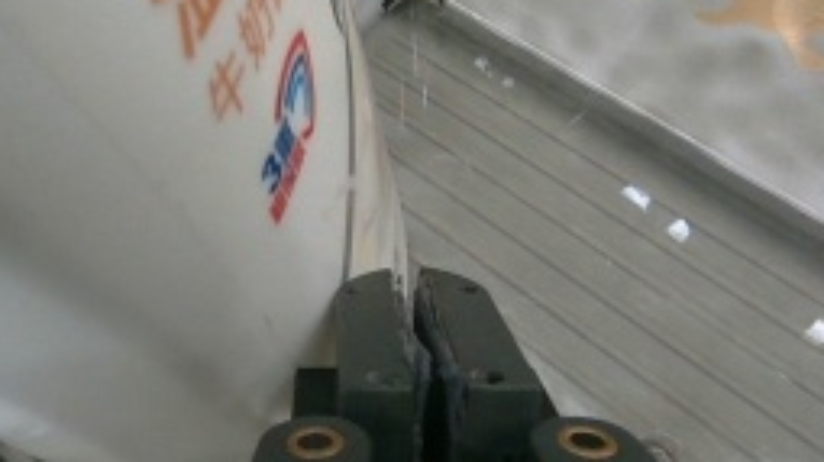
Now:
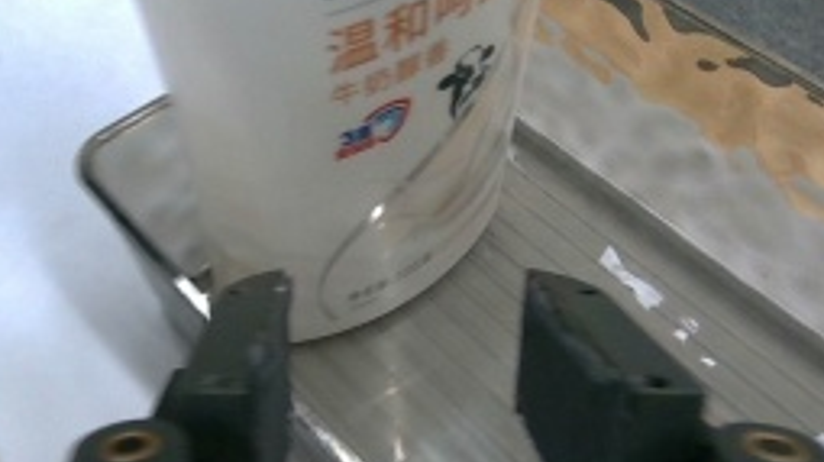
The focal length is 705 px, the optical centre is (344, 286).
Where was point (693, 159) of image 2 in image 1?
[740, 55]
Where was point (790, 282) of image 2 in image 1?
out of view
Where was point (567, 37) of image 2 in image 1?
out of view
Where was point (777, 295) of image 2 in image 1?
out of view
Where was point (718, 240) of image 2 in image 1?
[777, 164]
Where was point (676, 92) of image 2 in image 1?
out of view
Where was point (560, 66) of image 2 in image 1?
out of view
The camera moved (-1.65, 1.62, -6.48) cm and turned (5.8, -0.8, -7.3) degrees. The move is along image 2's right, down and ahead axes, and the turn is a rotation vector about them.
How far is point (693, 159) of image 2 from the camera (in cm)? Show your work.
Match in image 1: (740, 55)
Lens distortion: small
With the camera's turn undone = (740, 55) rotated by (-5.8, 0.8, 7.3) degrees = (765, 181)
Parallax in x = 765 − 693 = 72 px
Pixels from centre = 765 − 344 = 421 px
Depth = (focal length × move right − pixels from centre × move ahead) / parallax = (705 × (-1.65) − 421 × (-6.48)) / 72 = (-1163.25 − (-2728.08)) / 72 = 1564.83 / 72 = 21.7 cm
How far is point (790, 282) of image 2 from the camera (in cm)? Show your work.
Match in image 1: out of view, so can't triangulate
Depth ≈ 21.8 cm
